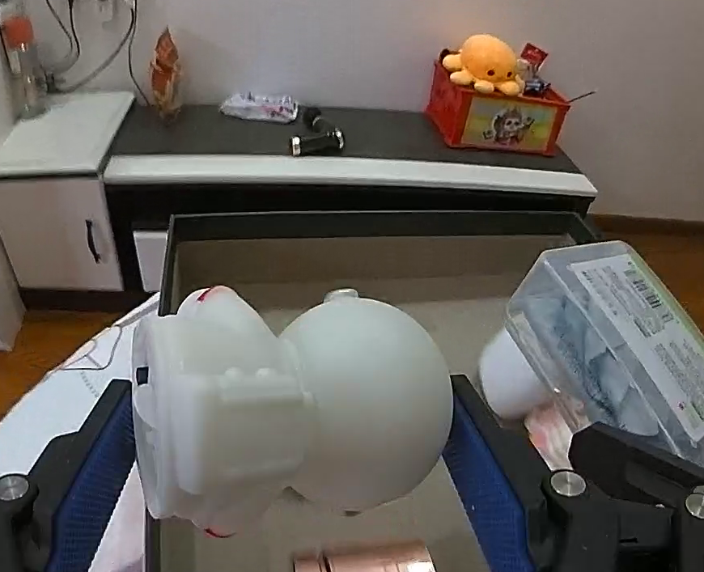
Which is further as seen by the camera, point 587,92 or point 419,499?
point 587,92

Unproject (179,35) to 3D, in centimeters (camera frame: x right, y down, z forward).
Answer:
(-42.2, -63.3, 108.8)

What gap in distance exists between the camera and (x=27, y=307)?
44.45 inches

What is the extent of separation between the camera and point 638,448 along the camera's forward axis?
0.114 metres

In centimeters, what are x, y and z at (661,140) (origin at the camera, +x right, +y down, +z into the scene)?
(118.0, -51.1, 155.1)

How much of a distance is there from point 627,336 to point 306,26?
122.2 cm

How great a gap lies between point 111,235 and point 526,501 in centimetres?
110.9

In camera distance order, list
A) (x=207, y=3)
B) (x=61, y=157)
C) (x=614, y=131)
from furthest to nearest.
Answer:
(x=614, y=131)
(x=207, y=3)
(x=61, y=157)

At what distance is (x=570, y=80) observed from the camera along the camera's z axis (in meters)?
1.351

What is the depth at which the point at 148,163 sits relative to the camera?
979 mm

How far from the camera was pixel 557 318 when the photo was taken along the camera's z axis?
146mm

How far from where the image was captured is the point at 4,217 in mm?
930

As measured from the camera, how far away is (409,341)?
101 mm

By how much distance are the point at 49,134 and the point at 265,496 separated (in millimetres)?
1186

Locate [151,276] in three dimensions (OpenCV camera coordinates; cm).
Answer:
(-47.9, -2.0, 112.9)

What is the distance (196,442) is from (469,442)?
5.7 centimetres

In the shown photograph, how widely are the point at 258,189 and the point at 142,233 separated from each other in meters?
0.285

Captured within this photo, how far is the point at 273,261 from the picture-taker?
0.307 metres

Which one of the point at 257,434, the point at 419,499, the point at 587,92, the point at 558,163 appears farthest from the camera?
the point at 587,92

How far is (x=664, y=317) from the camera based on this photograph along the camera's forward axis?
148 millimetres

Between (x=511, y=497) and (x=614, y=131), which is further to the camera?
(x=614, y=131)

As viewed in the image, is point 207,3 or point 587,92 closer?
point 207,3

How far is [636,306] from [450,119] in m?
1.150
